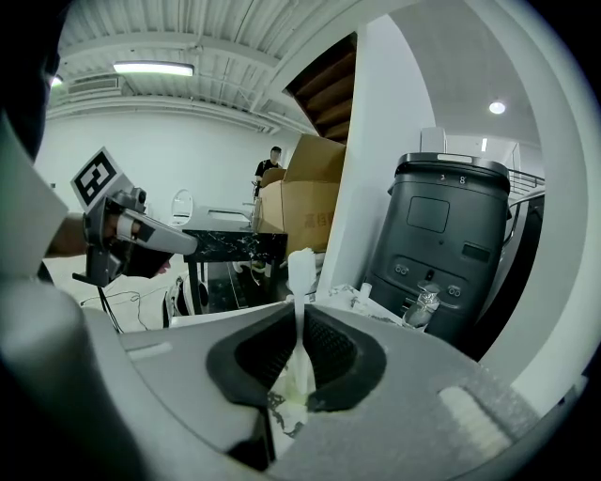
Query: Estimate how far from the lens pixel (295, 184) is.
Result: 0.746 m.
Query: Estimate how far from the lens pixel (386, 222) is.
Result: 0.635 m.
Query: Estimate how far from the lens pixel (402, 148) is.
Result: 0.861 m.
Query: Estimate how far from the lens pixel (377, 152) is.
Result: 0.688 m.
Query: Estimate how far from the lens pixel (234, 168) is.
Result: 2.537 m.
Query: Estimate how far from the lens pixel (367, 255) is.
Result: 0.914 m.
